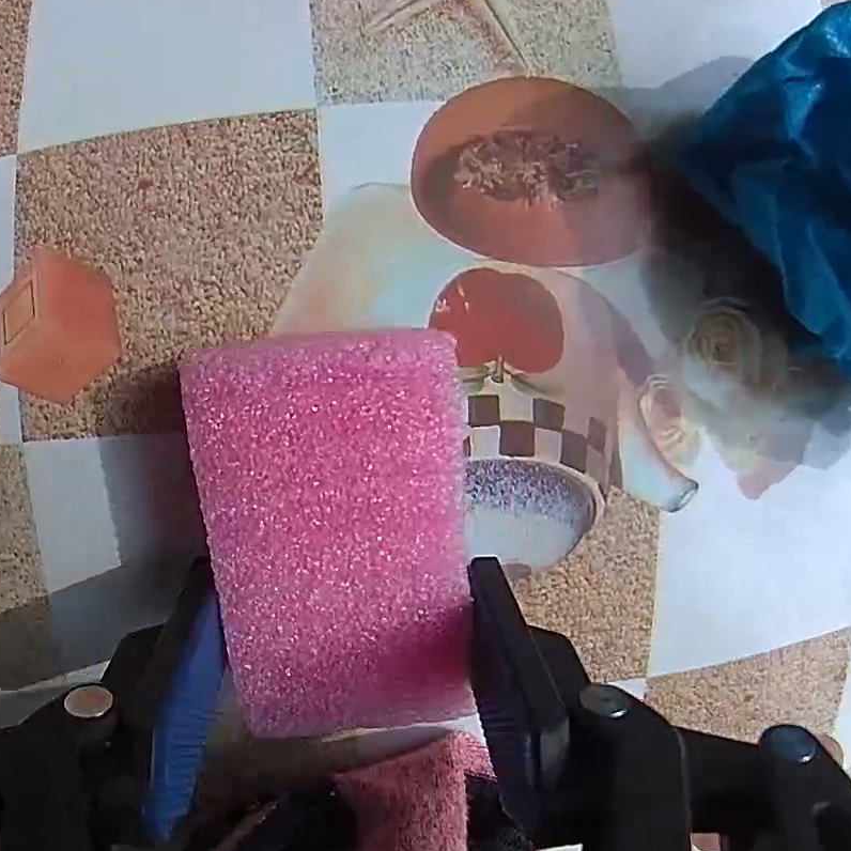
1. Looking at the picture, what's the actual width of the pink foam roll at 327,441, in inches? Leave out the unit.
1.6
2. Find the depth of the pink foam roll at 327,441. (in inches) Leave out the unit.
4.0
